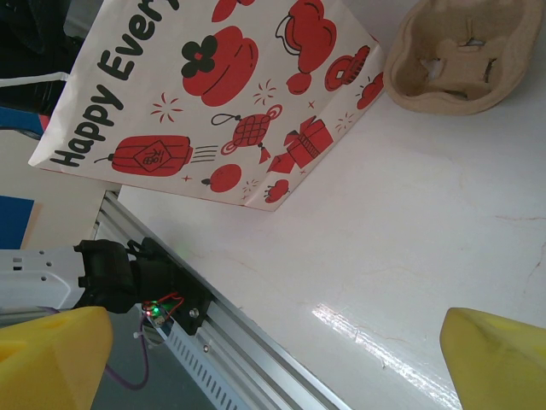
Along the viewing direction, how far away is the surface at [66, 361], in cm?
The camera is 7.6 cm from the surface at [66, 361].
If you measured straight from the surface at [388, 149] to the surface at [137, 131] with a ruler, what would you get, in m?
My estimate is 0.236 m.
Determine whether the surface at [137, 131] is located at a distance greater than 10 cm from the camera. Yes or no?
yes
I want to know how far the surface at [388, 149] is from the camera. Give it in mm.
Its depth is about 337 mm.
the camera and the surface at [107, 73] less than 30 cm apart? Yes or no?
yes
